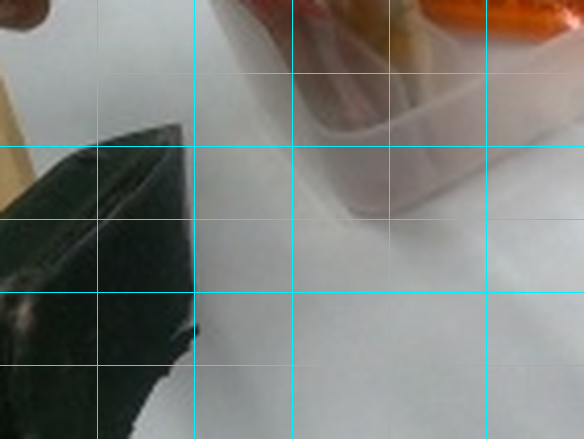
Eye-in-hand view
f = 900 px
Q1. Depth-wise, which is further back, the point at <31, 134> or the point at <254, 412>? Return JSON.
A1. {"result": "point at <31, 134>"}

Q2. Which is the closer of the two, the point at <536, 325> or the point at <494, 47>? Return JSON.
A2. {"result": "point at <536, 325>"}

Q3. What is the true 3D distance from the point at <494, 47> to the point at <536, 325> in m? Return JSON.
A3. {"result_m": 0.167}

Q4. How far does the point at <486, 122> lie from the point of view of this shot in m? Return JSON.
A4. {"result_m": 0.346}

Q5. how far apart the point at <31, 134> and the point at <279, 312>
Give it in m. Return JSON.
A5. {"result_m": 0.201}

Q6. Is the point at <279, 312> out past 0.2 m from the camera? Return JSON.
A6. {"result": true}

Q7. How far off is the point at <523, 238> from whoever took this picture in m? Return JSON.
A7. {"result_m": 0.334}

